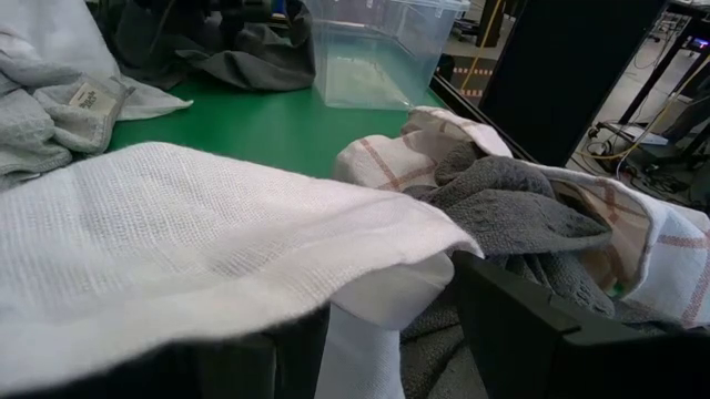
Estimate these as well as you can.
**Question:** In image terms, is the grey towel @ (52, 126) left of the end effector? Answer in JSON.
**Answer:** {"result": true}

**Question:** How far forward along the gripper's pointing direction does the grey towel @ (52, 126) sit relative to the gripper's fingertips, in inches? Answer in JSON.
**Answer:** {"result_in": 8.4}

